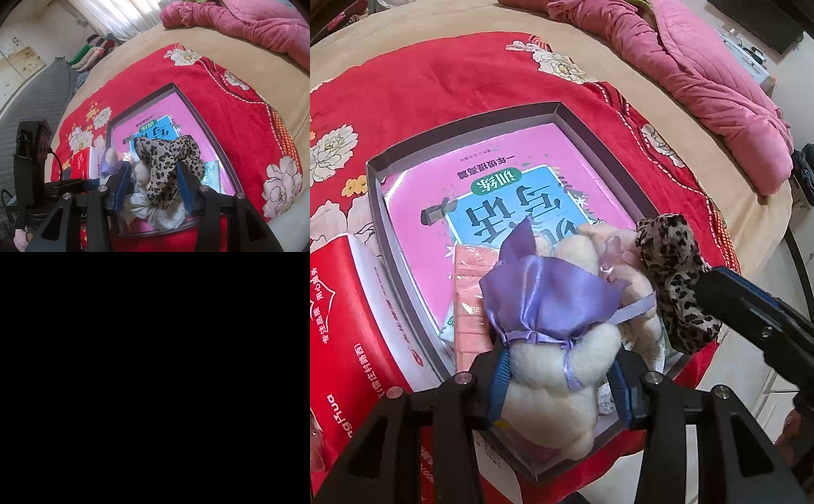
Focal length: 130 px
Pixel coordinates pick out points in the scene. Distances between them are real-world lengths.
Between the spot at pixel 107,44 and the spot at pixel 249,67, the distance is 237cm.
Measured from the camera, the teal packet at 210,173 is 15cm away.
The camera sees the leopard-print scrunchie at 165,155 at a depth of 13cm.
